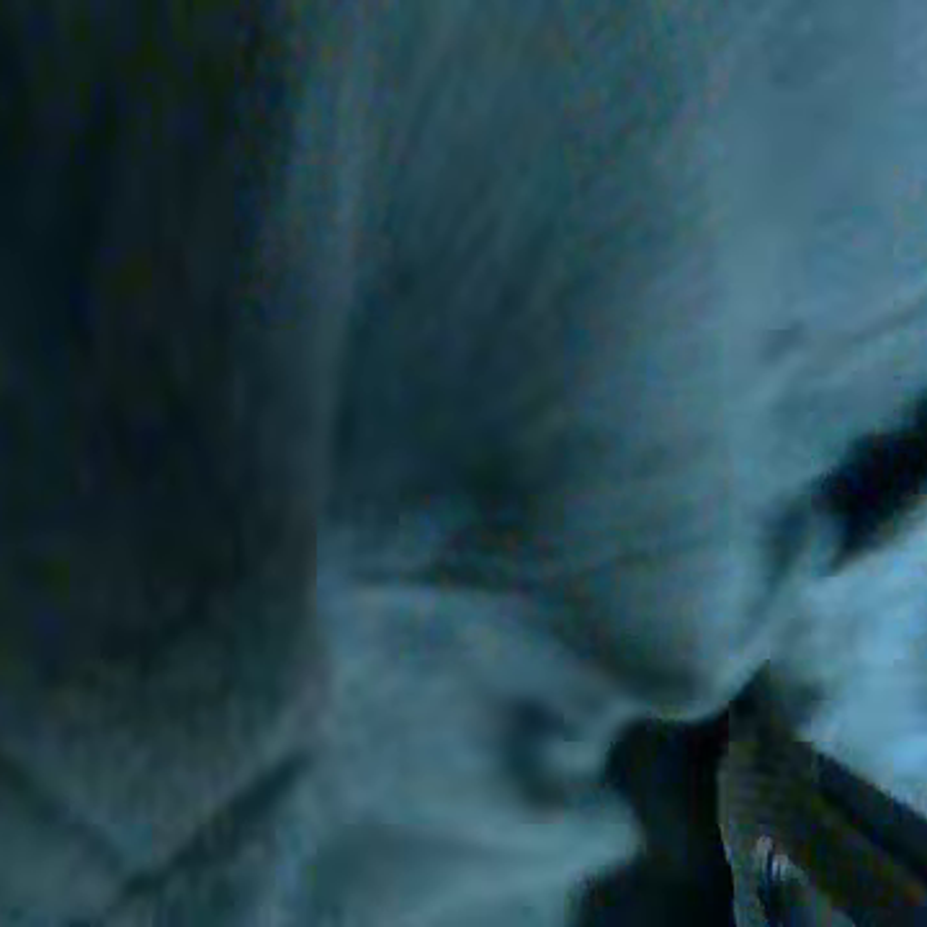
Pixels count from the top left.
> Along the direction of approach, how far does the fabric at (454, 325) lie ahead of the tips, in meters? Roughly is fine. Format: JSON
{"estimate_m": 0.03}
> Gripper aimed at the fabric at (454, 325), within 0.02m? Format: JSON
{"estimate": false}
